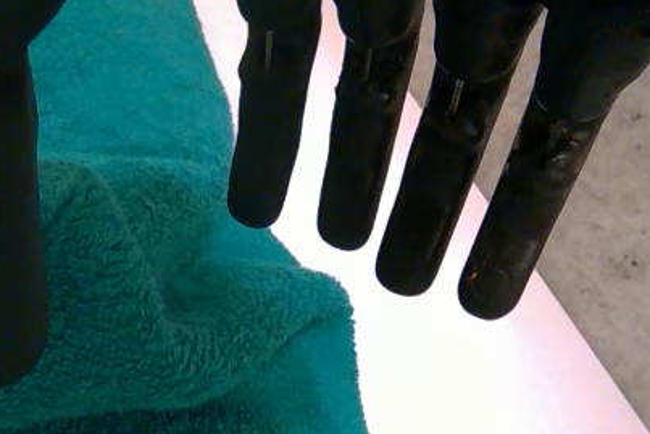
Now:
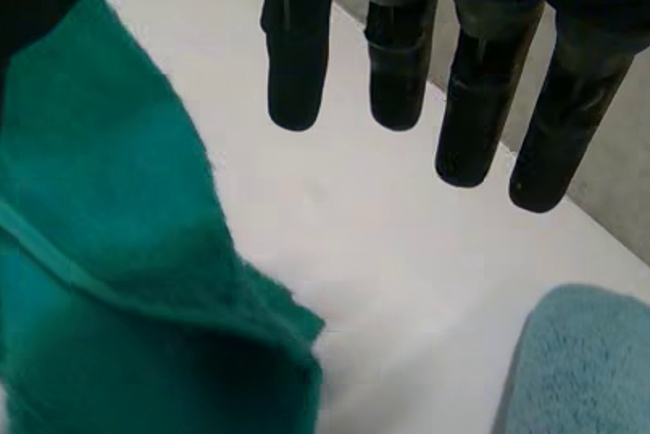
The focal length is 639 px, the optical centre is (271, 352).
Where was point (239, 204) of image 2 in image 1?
[364, 358]
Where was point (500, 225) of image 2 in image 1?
[553, 394]
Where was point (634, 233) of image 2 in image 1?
out of view
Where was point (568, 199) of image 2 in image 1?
[603, 367]
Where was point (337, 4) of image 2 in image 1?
hidden
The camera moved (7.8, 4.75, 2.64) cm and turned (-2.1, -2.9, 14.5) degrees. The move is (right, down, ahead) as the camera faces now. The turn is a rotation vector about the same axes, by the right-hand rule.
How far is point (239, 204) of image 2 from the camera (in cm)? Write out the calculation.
Same point in image 1: (364, 358)
Lens distortion: small
Without the rotation = (364, 358) rotated by (2.1, 2.9, -14.5) degrees = (393, 307)
Parallax in x = 393 - 239 = 154 px
Pixels from centre = 393 - 271 = 122 px
Depth = (focal length · move right - pixels from centre · move ahead) / parallax = (639 · 7.8 - 122 · 2.64) / 154 = (4984.2 - 322.08) / 154 = 4662.12 / 154 = 30.3 cm
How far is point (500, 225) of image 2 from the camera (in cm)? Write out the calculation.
Same point in image 1: (553, 394)
Lens distortion: small
Without the rotation = (553, 394) rotated by (2.1, 2.9, -14.5) degrees = (591, 294)
Parallax in x = 591 - 500 = 91 px
Pixels from centre = 591 - 271 = 320 px
Depth = (focal length · move right - pixels from centre · move ahead) / parallax = (639 · 7.8 - 320 · 2.64) / 91 = (4984.2 - 844.8) / 91 = 4139.4 / 91 = 45.5 cm
